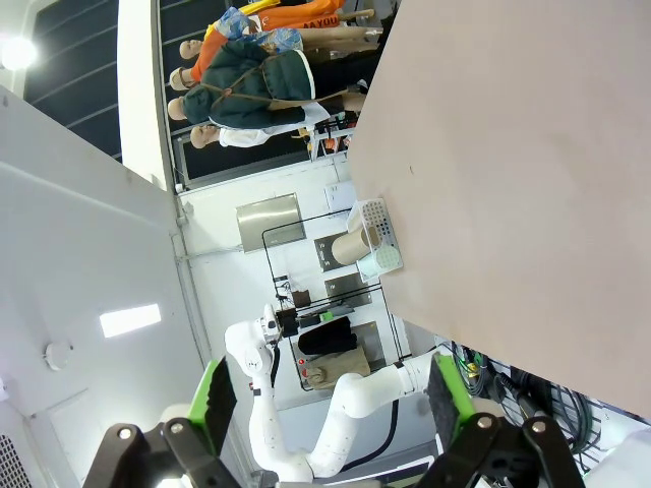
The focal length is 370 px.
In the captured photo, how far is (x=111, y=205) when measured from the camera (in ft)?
8.580

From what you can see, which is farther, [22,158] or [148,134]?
[148,134]

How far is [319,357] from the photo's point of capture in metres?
4.223

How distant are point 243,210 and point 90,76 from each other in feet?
9.500

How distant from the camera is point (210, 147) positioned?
433.0 cm

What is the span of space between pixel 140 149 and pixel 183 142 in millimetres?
601

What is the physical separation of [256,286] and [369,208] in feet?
11.602

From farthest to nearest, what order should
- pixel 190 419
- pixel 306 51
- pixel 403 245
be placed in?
1. pixel 306 51
2. pixel 403 245
3. pixel 190 419

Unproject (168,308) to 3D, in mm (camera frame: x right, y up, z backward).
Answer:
(-1617, -512, -3491)

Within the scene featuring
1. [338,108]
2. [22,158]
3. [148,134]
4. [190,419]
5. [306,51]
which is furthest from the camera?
[148,134]

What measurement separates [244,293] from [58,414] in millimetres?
2923

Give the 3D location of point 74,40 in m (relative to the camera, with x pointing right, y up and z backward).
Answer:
(-3.637, 3.130, -3.730)

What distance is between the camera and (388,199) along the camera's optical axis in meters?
0.935

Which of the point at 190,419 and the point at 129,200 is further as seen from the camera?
the point at 129,200

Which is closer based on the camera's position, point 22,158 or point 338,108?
point 22,158

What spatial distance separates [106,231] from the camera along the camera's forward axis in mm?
2508

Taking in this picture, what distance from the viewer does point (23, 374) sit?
1.279m

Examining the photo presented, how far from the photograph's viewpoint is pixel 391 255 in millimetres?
909

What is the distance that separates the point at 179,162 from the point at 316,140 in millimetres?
2196

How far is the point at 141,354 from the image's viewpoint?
2664 millimetres

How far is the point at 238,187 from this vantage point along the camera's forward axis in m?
4.367

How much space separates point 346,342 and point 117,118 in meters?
3.923

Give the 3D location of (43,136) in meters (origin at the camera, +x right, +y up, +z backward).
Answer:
(-1.771, 0.755, -1.723)
